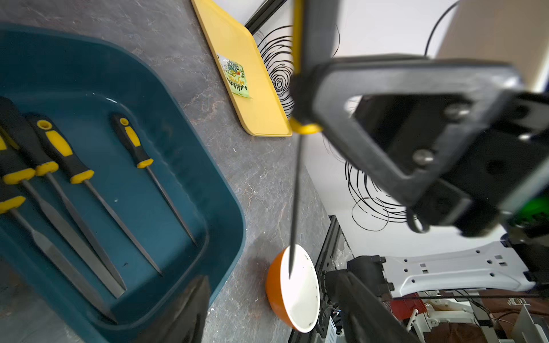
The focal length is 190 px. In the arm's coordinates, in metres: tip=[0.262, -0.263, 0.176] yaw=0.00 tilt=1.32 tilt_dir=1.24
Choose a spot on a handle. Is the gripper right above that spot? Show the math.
Handle: at (123, 127)
Spot straight below the gripper: (130, 308)
Gap right in the image ≈ -0.080 m
Gap up in the image ≈ 0.152 m
Image right, in the arm's axes = (cos(yaw), sin(yaw)) = (cos(0.00), sin(0.00)) = (1.000, 0.000)
Image up, in the arm's axes = (-sin(yaw), cos(yaw)) = (0.000, 1.000)
Move = gap right × image right + gap up × image up = -0.080 × (1.000, 0.000) + 0.152 × (0.000, 1.000) = (-0.080, 0.152) m
Target = tip + move = (0.262, -0.263) + (-0.080, 0.152) = (0.182, -0.111) m
Distance to move = √((-0.080)² + 0.152²) = 0.172 m
Lined up (within 0.02 m)? 0.172 ≥ 0.02, so no
